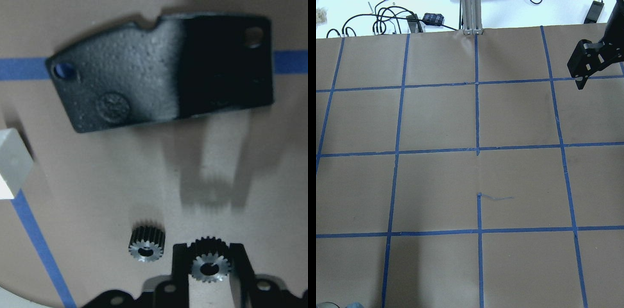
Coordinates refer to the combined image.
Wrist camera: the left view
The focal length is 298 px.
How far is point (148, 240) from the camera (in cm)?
17.4
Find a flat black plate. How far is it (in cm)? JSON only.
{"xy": [171, 71], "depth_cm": 11.8}
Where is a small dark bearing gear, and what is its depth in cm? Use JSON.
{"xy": [209, 267], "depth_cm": 14.9}
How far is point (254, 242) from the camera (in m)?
0.188
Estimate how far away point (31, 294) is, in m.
0.235
